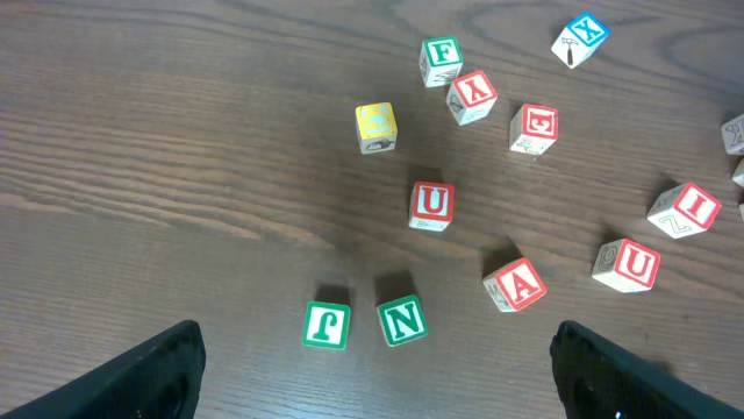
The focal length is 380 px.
What would it take, sideways and vertically, for the arm to point at the green-lettered cube located at (440, 59)? Report lengths in mm. No need to be exact. right 57 and up 45
How far laterally do the gripper fingers have to travel to be aligned with the green-edged block located at (401, 313)? Report lengths in mm. No need to be exact. right 19
What depth would a depth sensor at the camera report for the green-edged block located at (401, 313)? Report lengths in mm. No need to be exact. Just the number. 265
Determine if the end effector, advanced 400 millimetres along its pointing direction, would still be short of the green-lettered cube located at (440, 59). no
